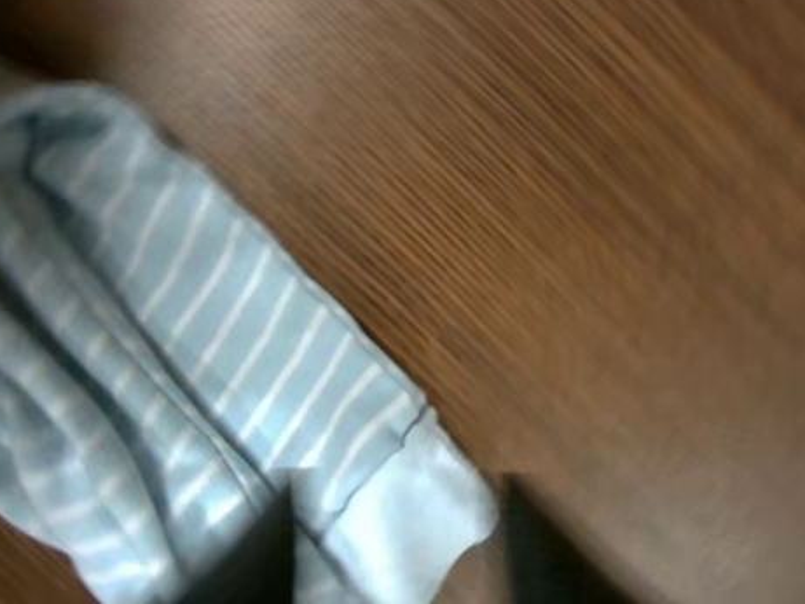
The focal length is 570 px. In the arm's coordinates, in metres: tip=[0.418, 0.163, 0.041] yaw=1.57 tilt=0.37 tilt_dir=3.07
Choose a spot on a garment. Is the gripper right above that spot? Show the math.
Garment: pixel (117, 367)
Spot straight below the gripper: (409, 412)
Error right in the picture ≈ -0.075 m
Error up in the picture ≈ 0.011 m
Picture right, in the arm's axes = (cos(yaw), sin(yaw)) = (cos(1.57), sin(1.57)) = (0.001, 1.000)
Picture up, in the arm's axes = (-sin(yaw), cos(yaw)) = (-1.000, 0.001)
Move = error right × picture right + error up × picture up = -0.075 × (0.001, 1.000) + 0.011 × (-1.000, 0.001) = (-0.011, -0.075) m
Target = tip + move = (0.418, 0.163) + (-0.011, -0.075) = (0.407, 0.088) m
Length of the move = √((-0.011)² + (-0.075)²) = 0.076 m
Lined up (within 0.02 m)? 0.076 ≥ 0.02, so no
